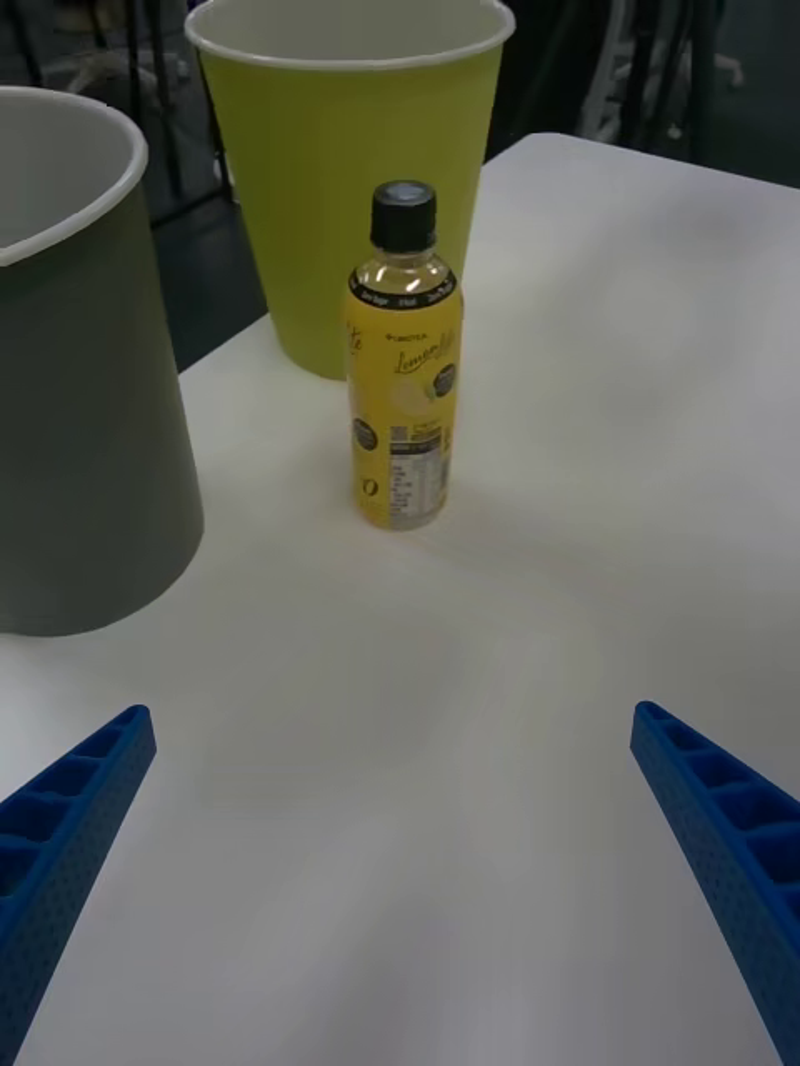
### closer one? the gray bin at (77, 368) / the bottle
The gray bin.

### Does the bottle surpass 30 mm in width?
Yep.

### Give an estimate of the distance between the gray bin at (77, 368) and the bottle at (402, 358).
149 mm.

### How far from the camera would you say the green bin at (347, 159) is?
392 mm.

